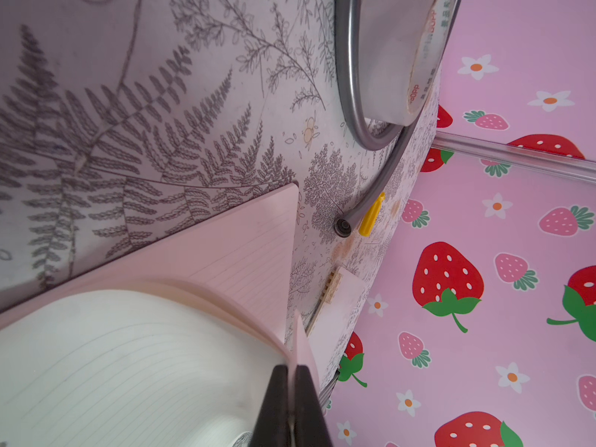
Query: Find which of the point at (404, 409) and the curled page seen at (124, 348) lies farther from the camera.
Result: point at (404, 409)
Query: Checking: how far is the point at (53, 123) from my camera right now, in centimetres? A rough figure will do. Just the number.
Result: 7
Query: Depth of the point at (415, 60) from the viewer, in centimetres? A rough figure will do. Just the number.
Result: 18
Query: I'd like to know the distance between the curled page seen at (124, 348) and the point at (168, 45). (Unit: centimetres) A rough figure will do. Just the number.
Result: 12
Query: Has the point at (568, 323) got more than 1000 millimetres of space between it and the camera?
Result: No.
